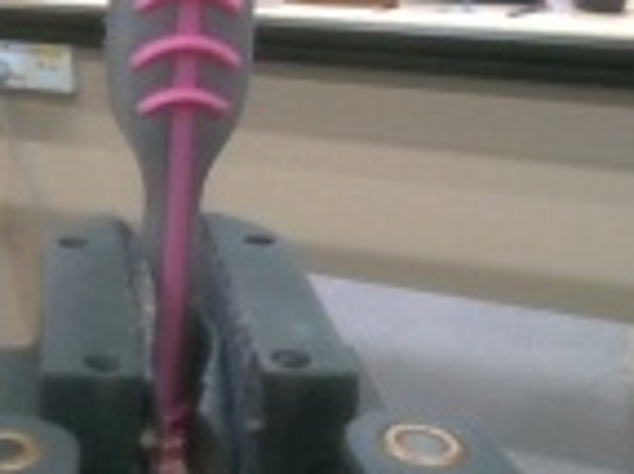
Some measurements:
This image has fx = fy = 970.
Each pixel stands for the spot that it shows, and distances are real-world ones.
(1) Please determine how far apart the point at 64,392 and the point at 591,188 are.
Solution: 137.0 cm
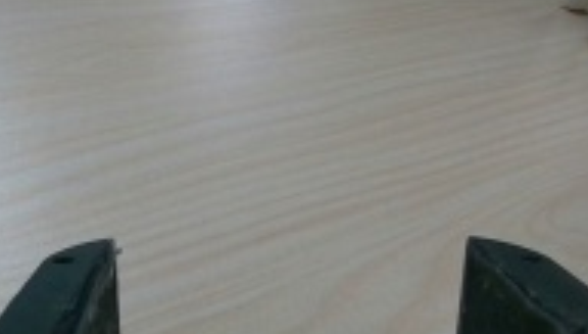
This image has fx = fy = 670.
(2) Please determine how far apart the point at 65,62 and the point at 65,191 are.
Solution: 10.4 cm
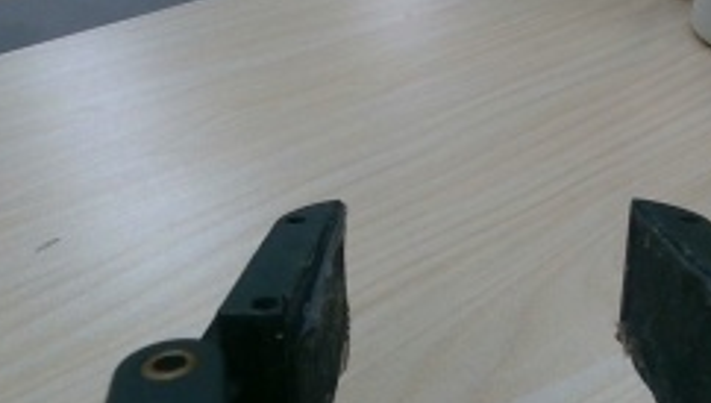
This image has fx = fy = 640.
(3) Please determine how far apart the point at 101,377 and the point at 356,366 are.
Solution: 8.1 cm
